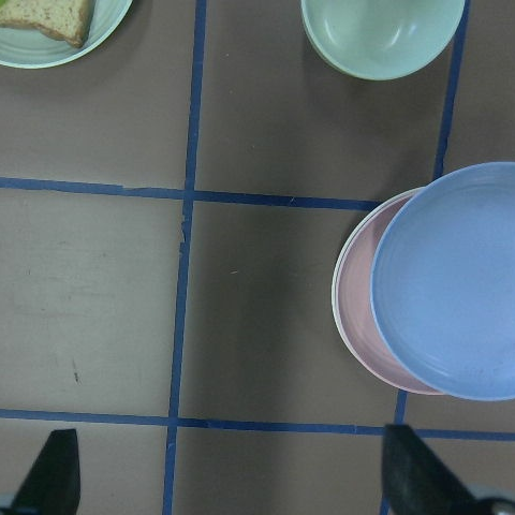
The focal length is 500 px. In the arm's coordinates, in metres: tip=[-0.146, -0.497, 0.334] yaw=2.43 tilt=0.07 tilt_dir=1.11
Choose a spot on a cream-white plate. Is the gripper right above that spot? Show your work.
Cream-white plate: pixel (8, 47)
Where the gripper would land: (194, 255)
Offset right in the image ≈ -0.168 m
Offset up in the image ≈ 0.197 m
Image right, in the arm's axes = (cos(yaw), sin(yaw)) = (cos(2.43), sin(2.43)) = (-0.757, 0.653)
Image up, in the arm's axes = (-sin(yaw), cos(yaw)) = (-0.653, -0.757)
Move = offset right × image right + offset up × image up = -0.168 × (-0.757, 0.653) + 0.197 × (-0.653, -0.757) = (-0.001, -0.259) m
Goal = tip + move = (-0.146, -0.497) + (-0.001, -0.259) = (-0.147, -0.756) m
Distance to move = √((-0.001)² + (-0.259)²) = 0.259 m
Lined up (within 0.02 m)? 0.259 ≥ 0.02, so no
